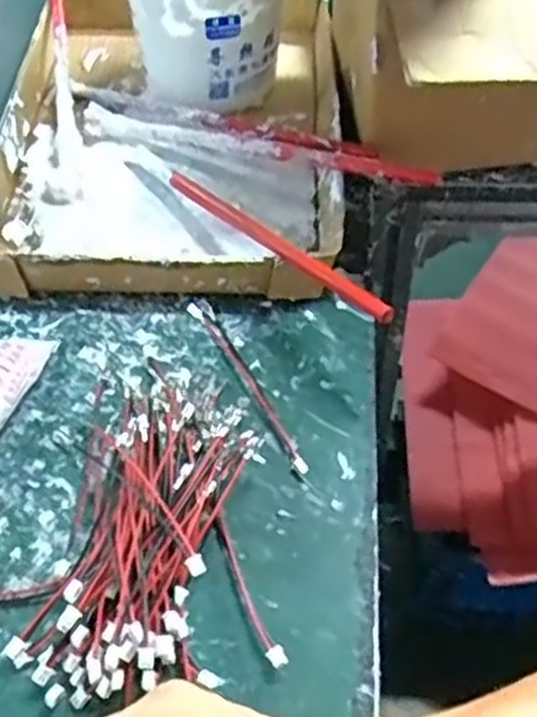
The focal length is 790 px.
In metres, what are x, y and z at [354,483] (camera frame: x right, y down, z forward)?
(0.046, 0.066, 0.420)

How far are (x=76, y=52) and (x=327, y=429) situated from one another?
429 mm

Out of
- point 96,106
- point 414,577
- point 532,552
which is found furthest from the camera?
point 414,577

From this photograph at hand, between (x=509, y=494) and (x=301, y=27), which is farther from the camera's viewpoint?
(x=509, y=494)

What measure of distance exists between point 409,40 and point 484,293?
25.27 inches

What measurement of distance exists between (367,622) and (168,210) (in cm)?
31.2

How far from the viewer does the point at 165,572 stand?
0.365 m

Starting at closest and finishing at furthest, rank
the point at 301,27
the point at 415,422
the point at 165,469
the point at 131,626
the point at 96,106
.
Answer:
the point at 131,626 < the point at 165,469 < the point at 96,106 < the point at 301,27 < the point at 415,422

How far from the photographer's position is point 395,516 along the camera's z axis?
3.883 ft

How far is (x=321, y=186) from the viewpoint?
0.553 m

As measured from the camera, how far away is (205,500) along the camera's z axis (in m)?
0.389

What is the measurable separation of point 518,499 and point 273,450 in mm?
550

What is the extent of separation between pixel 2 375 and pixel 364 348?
0.689ft

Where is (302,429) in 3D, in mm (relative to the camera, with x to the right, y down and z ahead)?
(19, 40, 443)

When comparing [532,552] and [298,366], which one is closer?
[298,366]

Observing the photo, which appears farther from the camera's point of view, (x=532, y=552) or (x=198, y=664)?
(x=532, y=552)

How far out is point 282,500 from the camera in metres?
0.417

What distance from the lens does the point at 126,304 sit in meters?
0.501

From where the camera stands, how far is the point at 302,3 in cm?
69.0

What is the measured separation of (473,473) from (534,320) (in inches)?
9.20

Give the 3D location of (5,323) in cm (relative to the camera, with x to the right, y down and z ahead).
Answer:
(-16.5, -2.2, 49.3)

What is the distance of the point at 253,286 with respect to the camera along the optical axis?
49.2 centimetres

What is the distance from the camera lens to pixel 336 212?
0.512 meters
